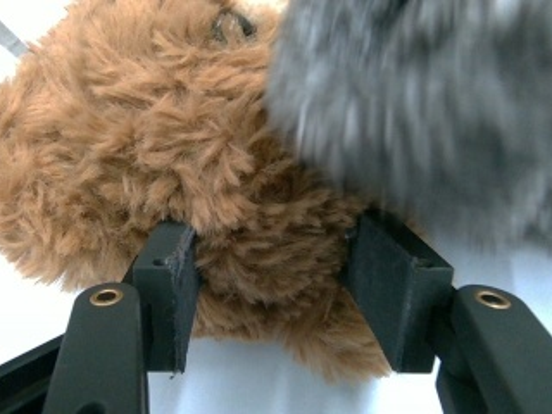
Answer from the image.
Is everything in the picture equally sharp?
No, the grey fur at the upper right is blurry.

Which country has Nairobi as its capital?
Kenya

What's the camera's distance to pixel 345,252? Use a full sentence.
Relative to the camera, pixel 345,252 sits at a depth of 9.8 centimeters.

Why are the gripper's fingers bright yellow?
They aren't yellow; they're black.

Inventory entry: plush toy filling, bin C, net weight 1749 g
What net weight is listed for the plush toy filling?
1749 g

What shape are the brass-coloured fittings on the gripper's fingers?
They are round rings with a hole in the middle.

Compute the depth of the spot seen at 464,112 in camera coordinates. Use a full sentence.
The depth of the spot seen at 464,112 is 7.8 centimeters.

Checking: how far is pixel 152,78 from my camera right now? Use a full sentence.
In camera coordinates, pixel 152,78 has a depth of 8.7 centimeters.

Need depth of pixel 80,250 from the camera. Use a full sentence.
Pixel 80,250 sits 9.3 centimeters from the camera.

